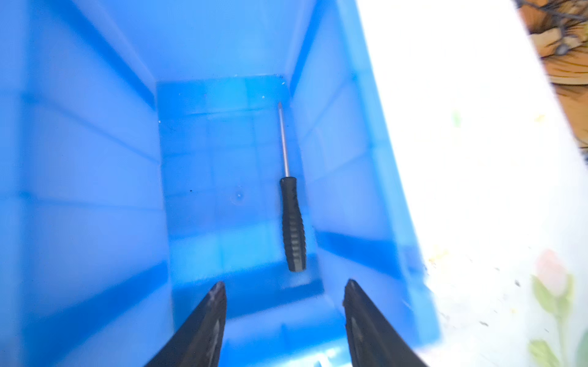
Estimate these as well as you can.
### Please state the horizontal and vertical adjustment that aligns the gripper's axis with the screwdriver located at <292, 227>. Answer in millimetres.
right 6 millimetres / down 27 millimetres

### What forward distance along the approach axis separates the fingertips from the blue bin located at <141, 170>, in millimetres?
74 millimetres

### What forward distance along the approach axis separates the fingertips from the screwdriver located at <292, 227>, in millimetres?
78 millimetres

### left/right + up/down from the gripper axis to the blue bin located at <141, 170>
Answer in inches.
left 4 inches / up 1 inch

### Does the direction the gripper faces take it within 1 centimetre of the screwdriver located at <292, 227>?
no

